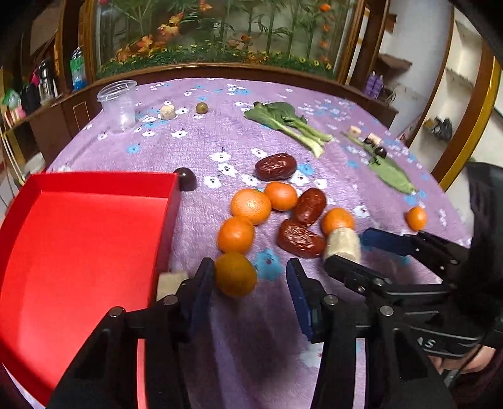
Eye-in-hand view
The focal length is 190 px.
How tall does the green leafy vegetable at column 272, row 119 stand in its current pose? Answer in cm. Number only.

2.1

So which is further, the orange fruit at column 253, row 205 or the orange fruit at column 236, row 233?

orange fruit at column 253, row 205

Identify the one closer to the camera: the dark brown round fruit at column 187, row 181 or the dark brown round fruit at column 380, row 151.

dark brown round fruit at column 187, row 181

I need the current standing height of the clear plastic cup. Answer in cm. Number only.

7.9

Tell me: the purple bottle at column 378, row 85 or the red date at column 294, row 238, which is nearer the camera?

red date

